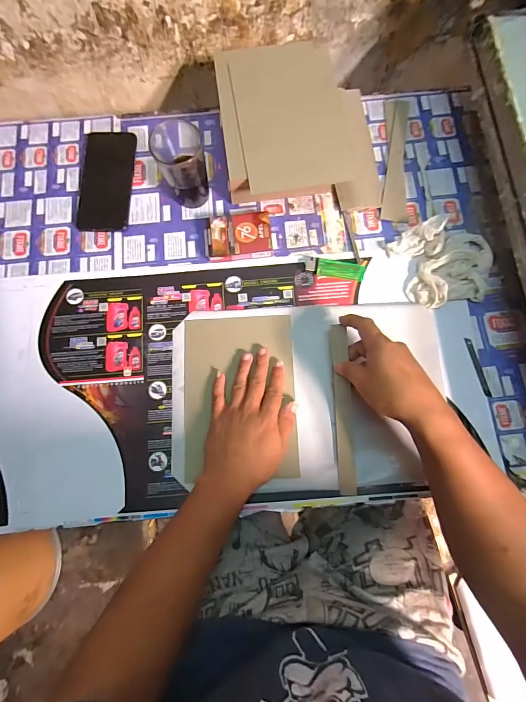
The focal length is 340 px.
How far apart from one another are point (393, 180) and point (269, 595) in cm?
58.6

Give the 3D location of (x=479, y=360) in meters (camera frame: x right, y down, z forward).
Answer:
(0.287, 0.013, 0.449)

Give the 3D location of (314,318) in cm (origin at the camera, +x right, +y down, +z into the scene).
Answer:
(6.9, -4.3, 45.7)

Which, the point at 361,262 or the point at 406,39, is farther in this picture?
the point at 406,39

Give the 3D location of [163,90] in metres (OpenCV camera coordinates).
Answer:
(-0.177, -0.462, 0.602)

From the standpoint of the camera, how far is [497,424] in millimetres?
430

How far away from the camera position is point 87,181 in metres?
0.647

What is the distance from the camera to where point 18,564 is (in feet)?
2.940

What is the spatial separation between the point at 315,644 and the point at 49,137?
76.7 cm

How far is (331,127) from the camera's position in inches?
19.87

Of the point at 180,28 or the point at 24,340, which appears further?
the point at 180,28

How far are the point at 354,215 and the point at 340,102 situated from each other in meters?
0.173

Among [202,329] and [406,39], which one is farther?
[406,39]

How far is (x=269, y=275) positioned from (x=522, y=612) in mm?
426

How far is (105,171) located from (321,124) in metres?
0.419

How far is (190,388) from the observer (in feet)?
1.464

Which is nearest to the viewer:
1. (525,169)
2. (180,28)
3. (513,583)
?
(513,583)

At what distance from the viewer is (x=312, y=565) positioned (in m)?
0.453

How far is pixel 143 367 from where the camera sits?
0.456 m

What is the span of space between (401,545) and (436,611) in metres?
0.075

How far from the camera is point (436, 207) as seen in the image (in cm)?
49.6

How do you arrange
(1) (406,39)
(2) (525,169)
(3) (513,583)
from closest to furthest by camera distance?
(3) (513,583)
(2) (525,169)
(1) (406,39)

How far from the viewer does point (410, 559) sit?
43.3 cm
